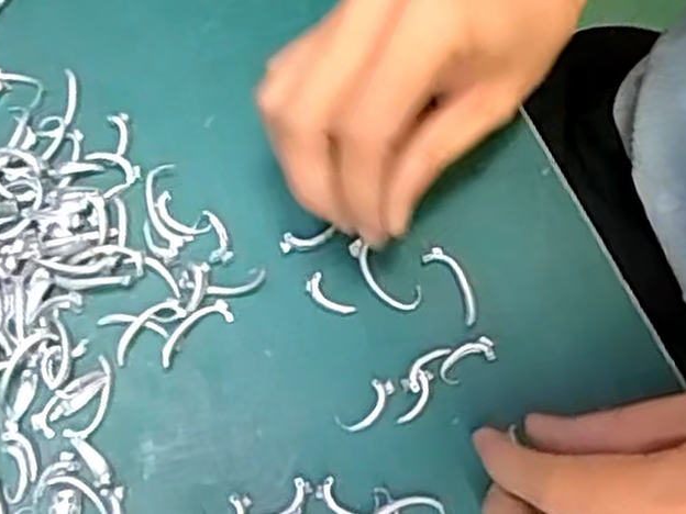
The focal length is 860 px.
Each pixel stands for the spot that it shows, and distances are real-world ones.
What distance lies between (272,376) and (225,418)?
0.069ft

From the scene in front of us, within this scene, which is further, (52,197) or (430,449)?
(52,197)

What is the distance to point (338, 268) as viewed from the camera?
0.302 m

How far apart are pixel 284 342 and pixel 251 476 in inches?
1.82

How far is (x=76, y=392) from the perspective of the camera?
0.297 metres

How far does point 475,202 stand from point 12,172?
6.77 inches

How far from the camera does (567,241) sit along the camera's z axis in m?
0.303

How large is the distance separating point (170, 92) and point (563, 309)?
6.66 inches

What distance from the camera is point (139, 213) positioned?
1.032ft

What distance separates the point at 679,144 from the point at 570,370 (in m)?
0.158

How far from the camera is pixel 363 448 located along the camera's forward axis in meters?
0.285

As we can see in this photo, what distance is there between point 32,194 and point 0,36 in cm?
7.1

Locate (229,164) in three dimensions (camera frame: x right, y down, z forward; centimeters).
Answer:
(-4.2, -3.4, 31.9)

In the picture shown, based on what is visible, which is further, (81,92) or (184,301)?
(81,92)

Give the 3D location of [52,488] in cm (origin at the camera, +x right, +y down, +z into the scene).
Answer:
(-9.7, 7.7, 28.9)

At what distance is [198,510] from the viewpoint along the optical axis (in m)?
0.284

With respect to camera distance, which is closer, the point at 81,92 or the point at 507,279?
the point at 507,279

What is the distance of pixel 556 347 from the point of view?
11.38 inches

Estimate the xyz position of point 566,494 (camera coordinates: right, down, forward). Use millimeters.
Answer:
(61, 65, 230)

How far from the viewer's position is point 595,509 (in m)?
0.225

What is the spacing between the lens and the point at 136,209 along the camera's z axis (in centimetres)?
31.5
